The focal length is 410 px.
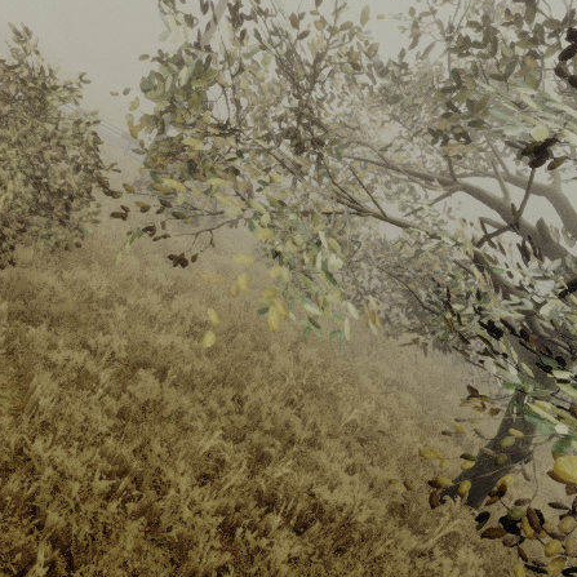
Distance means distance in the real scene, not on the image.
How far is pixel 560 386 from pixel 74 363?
4457 mm

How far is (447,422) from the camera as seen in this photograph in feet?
30.2

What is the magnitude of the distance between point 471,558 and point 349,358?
4368mm

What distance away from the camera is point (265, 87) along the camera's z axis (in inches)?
197

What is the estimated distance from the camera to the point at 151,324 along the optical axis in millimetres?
6331

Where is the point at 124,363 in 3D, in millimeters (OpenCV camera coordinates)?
(-2195, 974, 5498)

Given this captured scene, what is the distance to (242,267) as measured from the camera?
11.2m

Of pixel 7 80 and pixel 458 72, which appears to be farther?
pixel 7 80

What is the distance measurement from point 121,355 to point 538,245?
5774 mm

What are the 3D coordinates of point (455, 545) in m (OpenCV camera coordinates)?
(2.01, 3.09, 5.51)

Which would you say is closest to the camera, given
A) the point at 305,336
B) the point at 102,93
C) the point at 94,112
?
the point at 94,112

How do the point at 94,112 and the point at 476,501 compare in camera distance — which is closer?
the point at 94,112

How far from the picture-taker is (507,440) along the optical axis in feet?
9.81

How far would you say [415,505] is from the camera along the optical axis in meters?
5.85

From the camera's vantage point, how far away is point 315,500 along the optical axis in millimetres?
4898

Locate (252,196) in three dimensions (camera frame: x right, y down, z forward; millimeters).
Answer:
(-439, -1105, 4811)

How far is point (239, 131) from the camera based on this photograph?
13.8 ft

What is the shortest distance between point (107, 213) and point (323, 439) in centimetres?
683

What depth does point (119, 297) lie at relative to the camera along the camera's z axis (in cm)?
643

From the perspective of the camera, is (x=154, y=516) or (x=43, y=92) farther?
(x=43, y=92)

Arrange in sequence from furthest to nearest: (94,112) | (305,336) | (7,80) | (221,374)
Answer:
1. (305,336)
2. (221,374)
3. (94,112)
4. (7,80)

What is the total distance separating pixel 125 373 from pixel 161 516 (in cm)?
207
